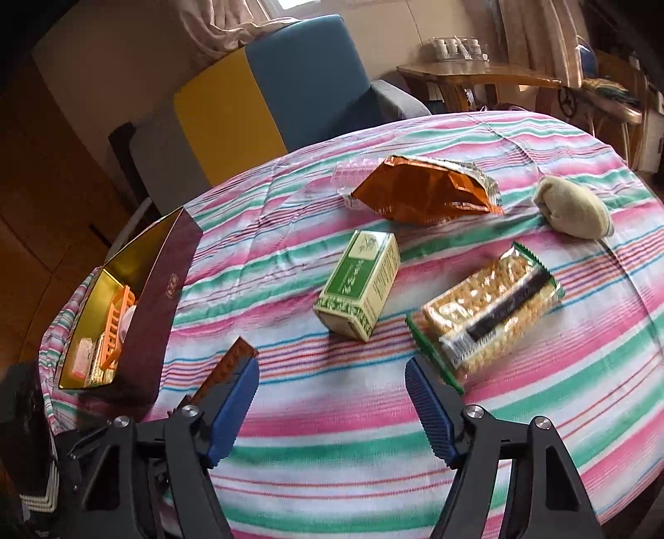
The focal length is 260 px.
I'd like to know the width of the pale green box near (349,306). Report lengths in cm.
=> About 3.9 cm, judging by the image.
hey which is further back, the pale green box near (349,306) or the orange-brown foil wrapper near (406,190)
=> Probably the orange-brown foil wrapper.
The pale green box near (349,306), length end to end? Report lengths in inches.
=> I make the pale green box near (349,306) about 3.0 in.
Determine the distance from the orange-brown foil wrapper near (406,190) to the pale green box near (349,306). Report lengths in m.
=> It's about 0.101 m.
